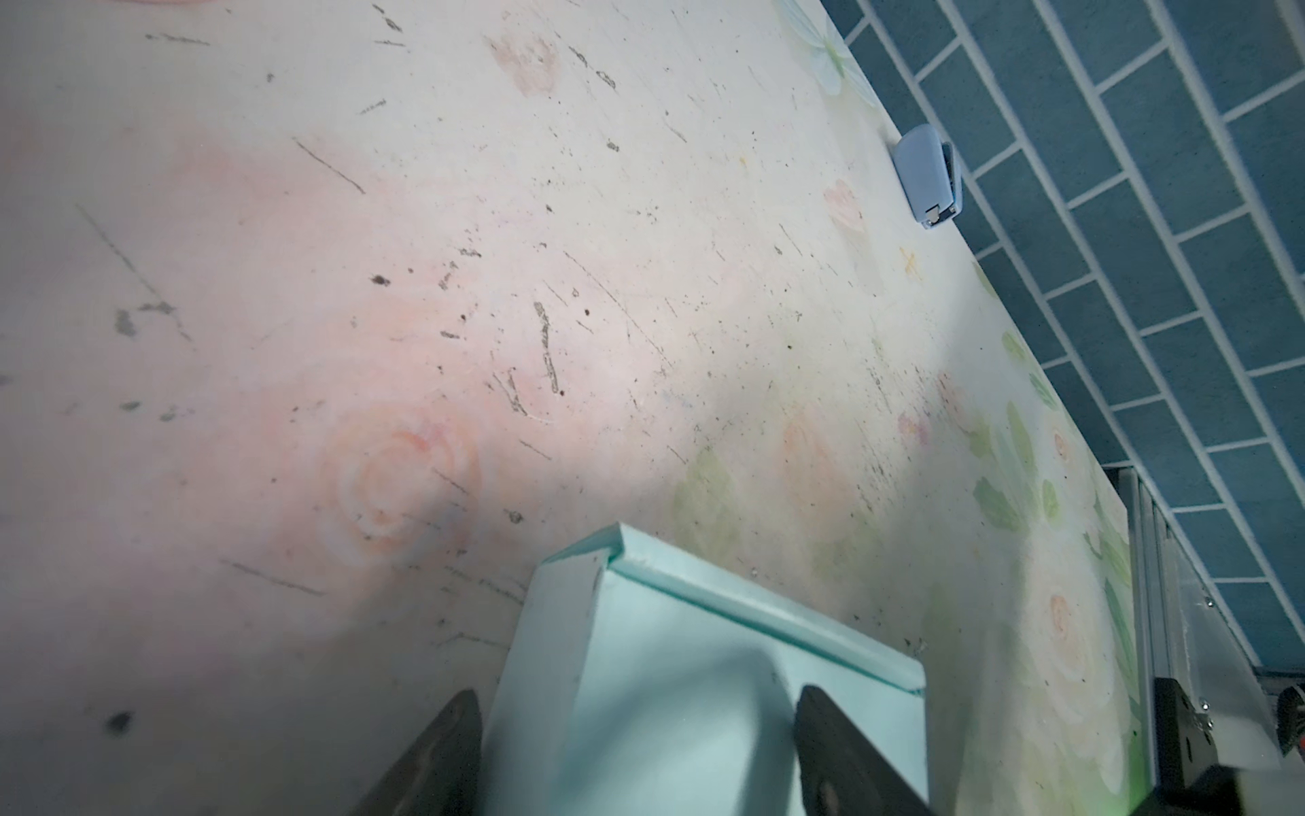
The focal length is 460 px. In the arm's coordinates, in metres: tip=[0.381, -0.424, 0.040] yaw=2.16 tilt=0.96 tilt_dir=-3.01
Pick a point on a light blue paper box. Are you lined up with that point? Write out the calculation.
Light blue paper box: pixel (663, 661)
Where the gripper would land if lowered straight down: (630, 711)
Offset right in the picture ~ -0.005 m (measured parallel to the ground, though from here the point appears right of the landing spot)
Offset up in the picture ~ 0.009 m
Picture right, in the arm's axes = (cos(yaw), sin(yaw)) = (cos(2.16), sin(2.16)) = (-0.556, 0.831)
Picture up, in the arm's axes = (-sin(yaw), cos(yaw)) = (-0.831, -0.556)
Move = offset right * picture right + offset up * picture up = -0.005 * (-0.556, 0.831) + 0.009 * (-0.831, -0.556) = (-0.005, -0.009) m
New position = tip + move = (0.381, -0.424) + (-0.005, -0.009) = (0.376, -0.433) m
Distance to move = sqrt((-0.005)**2 + (-0.009)**2) = 0.010 m
Lined up (within 0.02 m)? 0.010 < 0.02, so yes
